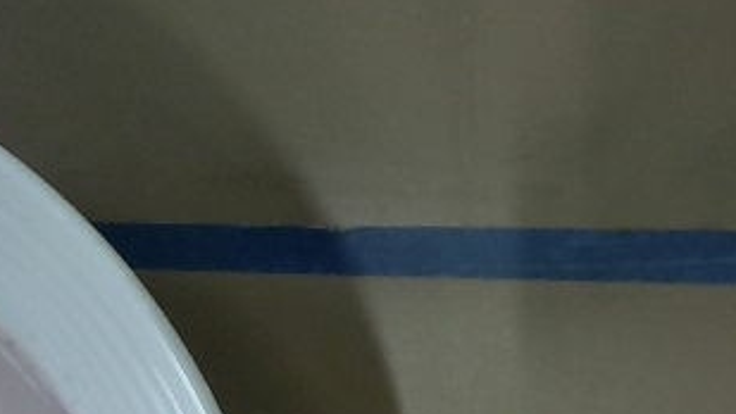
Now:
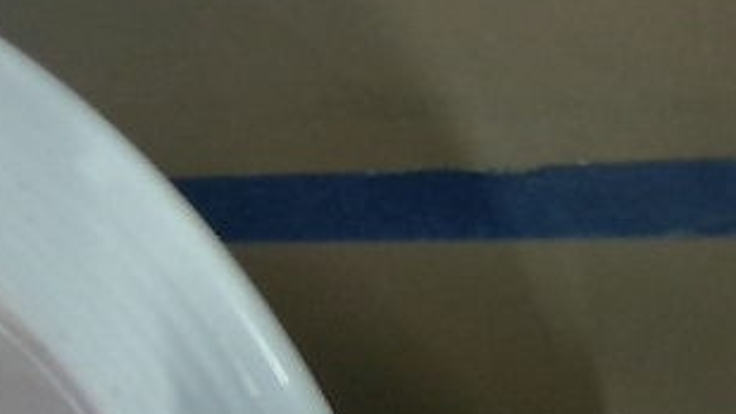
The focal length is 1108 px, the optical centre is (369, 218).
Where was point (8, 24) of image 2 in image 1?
out of view
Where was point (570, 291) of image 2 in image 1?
[377, 311]
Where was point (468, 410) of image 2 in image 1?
[308, 389]
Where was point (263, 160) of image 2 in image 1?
[170, 213]
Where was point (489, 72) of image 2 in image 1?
[325, 162]
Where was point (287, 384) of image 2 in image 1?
[182, 374]
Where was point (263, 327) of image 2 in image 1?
[167, 337]
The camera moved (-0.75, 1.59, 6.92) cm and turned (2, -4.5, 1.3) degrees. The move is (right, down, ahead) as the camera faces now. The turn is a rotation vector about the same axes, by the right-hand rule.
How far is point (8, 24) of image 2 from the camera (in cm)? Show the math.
Match in image 1: out of view, so can't triangulate
Depth by eye ~ 16.8 cm
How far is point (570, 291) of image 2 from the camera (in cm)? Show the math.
Match in image 1: (377, 311)
Lens distortion: small
With the camera's turn undone = (377, 311) rotated by (-2, 4.5, -1.3) degrees = (467, 349)
Parallax in x = 467 - 570 = -103 px
Pixels from centre = 467 - 369 = 98 px
Depth = (focal length * move right - pixels from centre * move ahead) / parallax = (1108 * (-0.75) - 98 * 6.92) / (-103) = (-831 - 678.16) / (-103) = -1509.16 / (-103) = 14.7 cm
